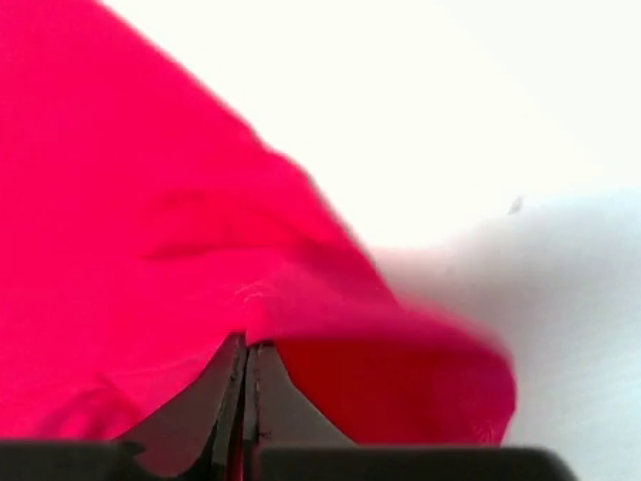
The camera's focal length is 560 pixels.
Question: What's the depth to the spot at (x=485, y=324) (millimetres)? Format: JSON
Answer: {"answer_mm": 221}

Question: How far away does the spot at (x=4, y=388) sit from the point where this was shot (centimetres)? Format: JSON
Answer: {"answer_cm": 24}

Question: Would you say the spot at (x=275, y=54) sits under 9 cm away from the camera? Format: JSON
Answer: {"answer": false}

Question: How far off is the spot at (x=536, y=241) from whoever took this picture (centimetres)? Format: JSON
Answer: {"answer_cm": 21}

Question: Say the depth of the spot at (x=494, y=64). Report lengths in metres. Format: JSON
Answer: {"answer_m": 0.21}

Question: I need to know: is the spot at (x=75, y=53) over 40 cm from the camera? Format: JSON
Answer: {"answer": false}

